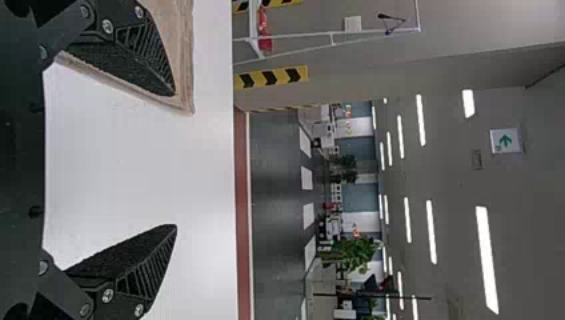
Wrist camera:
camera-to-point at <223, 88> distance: 62 cm
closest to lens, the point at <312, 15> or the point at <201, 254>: the point at <201, 254>
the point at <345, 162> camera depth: 994 cm
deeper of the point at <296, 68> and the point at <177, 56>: the point at <296, 68>
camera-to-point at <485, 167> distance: 344 cm
